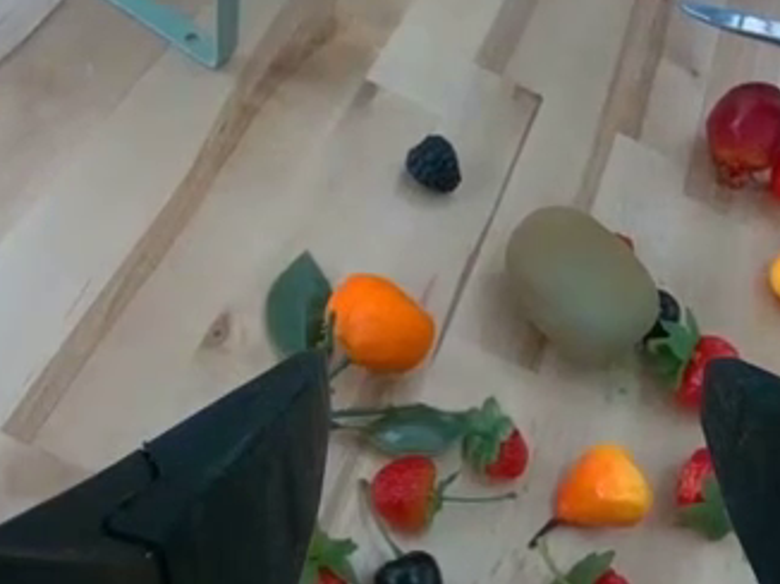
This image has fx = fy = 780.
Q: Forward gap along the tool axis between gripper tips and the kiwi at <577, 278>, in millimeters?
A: 200
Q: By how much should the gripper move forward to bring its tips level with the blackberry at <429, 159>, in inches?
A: 10.0
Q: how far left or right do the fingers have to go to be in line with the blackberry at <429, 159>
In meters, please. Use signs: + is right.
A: -0.020
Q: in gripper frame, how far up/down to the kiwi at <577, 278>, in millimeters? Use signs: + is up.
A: -64
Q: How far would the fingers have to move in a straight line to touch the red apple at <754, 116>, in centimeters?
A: 34.1
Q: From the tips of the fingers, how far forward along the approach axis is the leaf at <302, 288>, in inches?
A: 7.9
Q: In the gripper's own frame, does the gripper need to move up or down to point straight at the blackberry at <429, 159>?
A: down
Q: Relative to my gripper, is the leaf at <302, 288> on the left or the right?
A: left
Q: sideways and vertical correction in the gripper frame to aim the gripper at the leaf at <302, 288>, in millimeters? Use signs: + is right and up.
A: [-72, -69]
